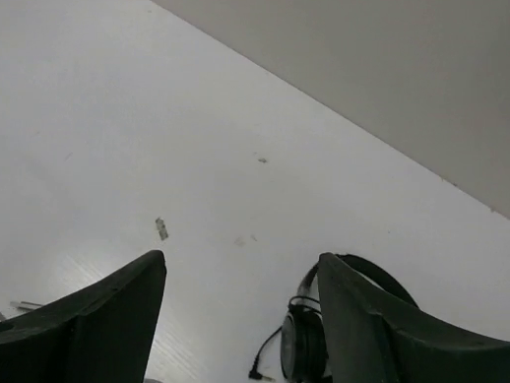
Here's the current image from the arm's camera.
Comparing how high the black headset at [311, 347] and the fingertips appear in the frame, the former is lower.
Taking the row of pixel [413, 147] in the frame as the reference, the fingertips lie below it.
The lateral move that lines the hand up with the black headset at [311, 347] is 6 cm right.
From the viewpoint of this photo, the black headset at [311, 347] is 36 cm away.
